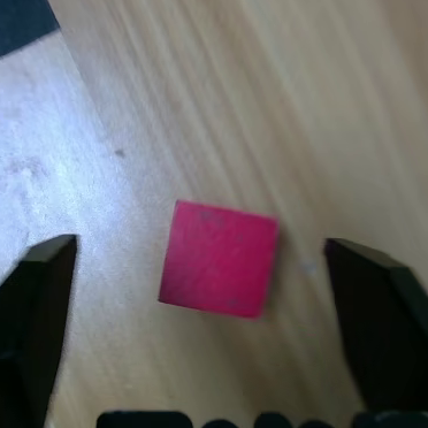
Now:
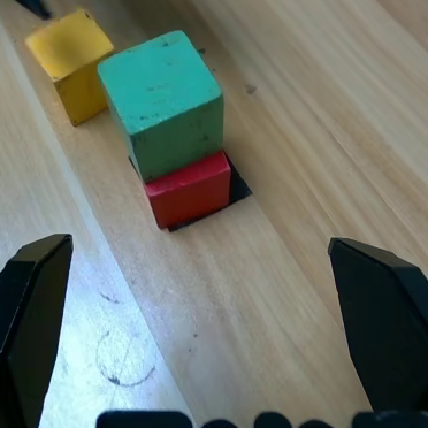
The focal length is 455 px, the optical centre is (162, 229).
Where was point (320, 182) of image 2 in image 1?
[138, 17]
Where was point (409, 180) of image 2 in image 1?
[236, 20]
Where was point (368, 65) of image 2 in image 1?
out of view
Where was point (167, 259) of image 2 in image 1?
out of view
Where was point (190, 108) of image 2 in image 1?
out of view
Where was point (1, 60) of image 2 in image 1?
out of view
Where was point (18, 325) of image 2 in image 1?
on the gripper
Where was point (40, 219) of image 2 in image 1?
out of view
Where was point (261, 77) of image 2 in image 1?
out of view
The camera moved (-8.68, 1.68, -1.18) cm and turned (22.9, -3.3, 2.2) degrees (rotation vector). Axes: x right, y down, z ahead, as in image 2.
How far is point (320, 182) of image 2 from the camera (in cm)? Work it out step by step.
Same point in image 1: (138, 17)
Lens distortion: small
Without the rotation = (138, 17) rotated by (-22.9, 3.3, -2.2) degrees = (162, 213)
Parallax in x = 162 - 320 = -158 px
Pixels from centre = 162 - 162 = 0 px
Depth = (focal length * move right - pixels from centre * move ahead) / parallax = (455 * (-8.68) - 0 * (-1.18)) / (-158) = (-3949.4 - 0) / (-158) = -3949.4 / (-158) = 25.0 cm
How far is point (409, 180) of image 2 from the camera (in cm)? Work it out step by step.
Same point in image 1: (236, 20)
Lens distortion: small
Without the rotation = (236, 20) rotated by (-22.9, 3.3, -2.2) degrees = (251, 211)
Parallax in x = 251 - 409 = -158 px
Pixels from centre = 251 - 162 = 89 px
Depth = (focal length * move right - pixels from centre * move ahead) / parallax = (455 * (-8.68) - 89 * (-1.18)) / (-158) = (-3949.4 - (-105.02)) / (-158) = -3844.38 / (-158) = 24.3 cm
